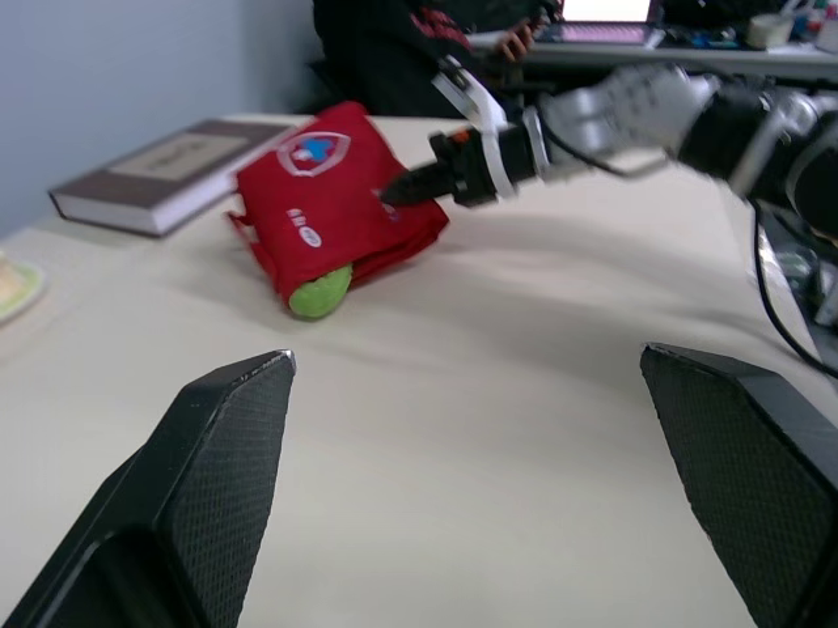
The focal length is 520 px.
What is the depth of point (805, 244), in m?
0.330
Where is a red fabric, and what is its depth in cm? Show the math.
Location: (318, 219)
Opposite edges: (255, 256), (400, 164)
Size in the image = √((400 - 255)² + (256 - 164)²) = 172 px
Real size ≈ 15.0 cm
Depth = focal length × real size / size in the image = 520 × 15.0 / 172 = 45.3 cm
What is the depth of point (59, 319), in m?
0.429
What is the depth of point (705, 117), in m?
0.328
